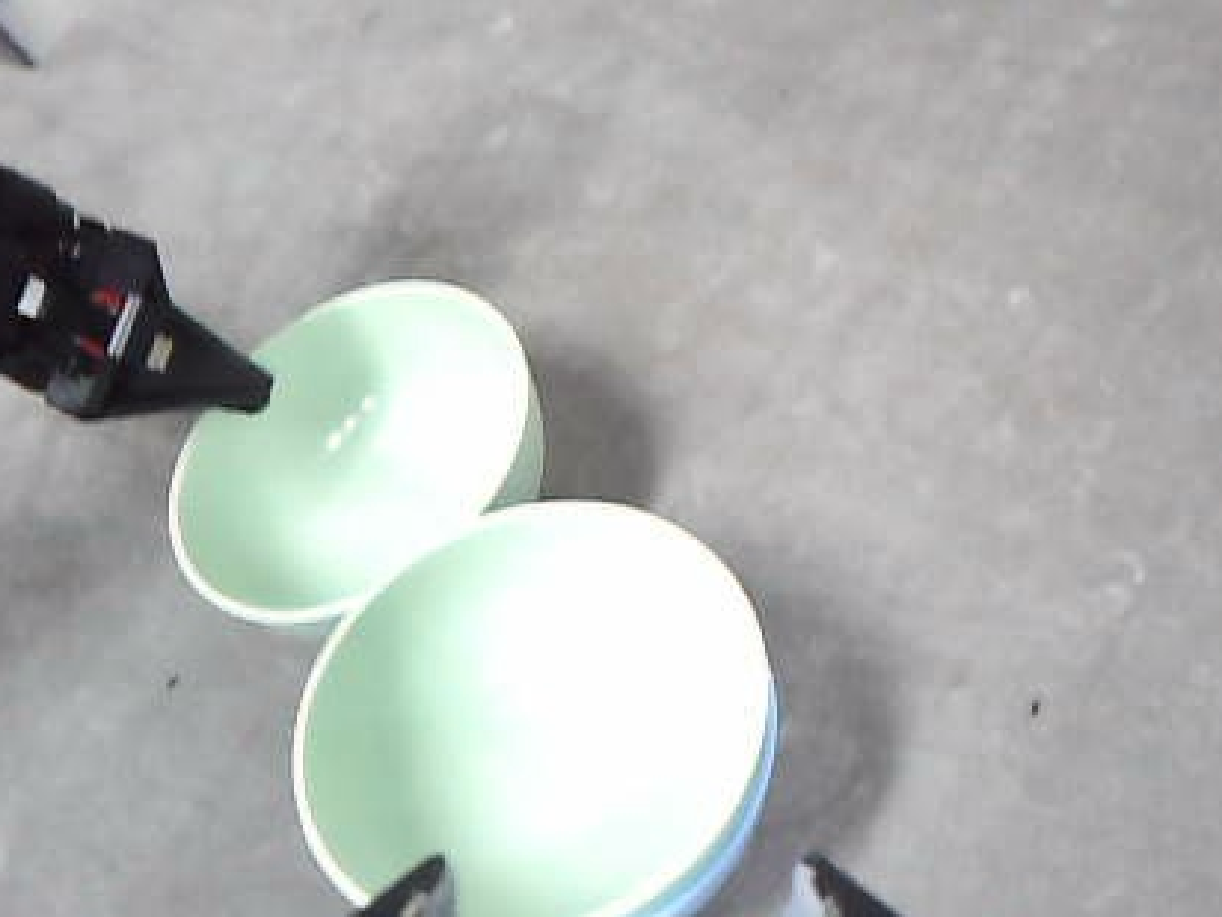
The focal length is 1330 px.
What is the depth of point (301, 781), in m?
0.37
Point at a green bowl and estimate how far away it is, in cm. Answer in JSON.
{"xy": [401, 425], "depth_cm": 50.0}
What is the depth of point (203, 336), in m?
0.45
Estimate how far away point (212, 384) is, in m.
0.45
